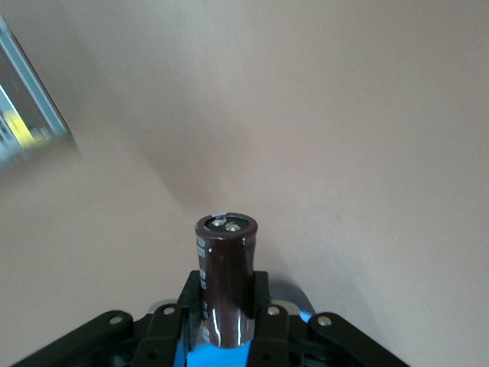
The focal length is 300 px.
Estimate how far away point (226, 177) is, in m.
0.250
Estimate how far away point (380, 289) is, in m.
0.270
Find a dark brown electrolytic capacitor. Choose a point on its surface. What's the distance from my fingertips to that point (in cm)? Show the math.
Where the fingertips would meet: pixel (228, 298), depth ≈ 16.4 cm
Dark brown electrolytic capacitor: pixel (226, 235), depth ≈ 13.0 cm
Forward = object depth − fingertip depth = 13.0 − 16.4 = -3.4 cm
Right of the fingertips ≈ 0.1 cm
Down from the fingertips ≈ -4.1 cm
Straight-line distance = √(forward² + right² + down²) = √((-3.4)² + 0.1² + (-4.1)²) = 5.3 cm
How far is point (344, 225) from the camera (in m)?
0.258
